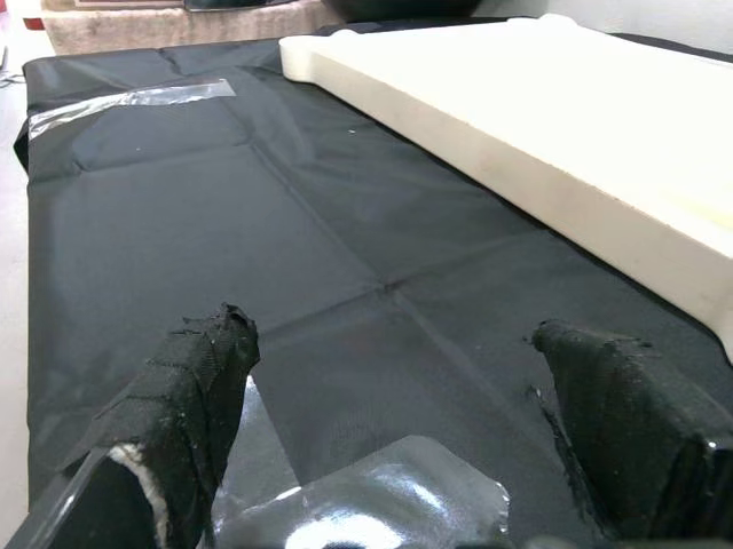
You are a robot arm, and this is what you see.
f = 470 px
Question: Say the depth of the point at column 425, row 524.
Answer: 14.1 cm.

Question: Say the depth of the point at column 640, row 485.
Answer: 7.0 cm.

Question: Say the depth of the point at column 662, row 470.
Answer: 6.5 cm.

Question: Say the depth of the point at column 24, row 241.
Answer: 26.6 cm.

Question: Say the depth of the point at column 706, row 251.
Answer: 20.1 cm.

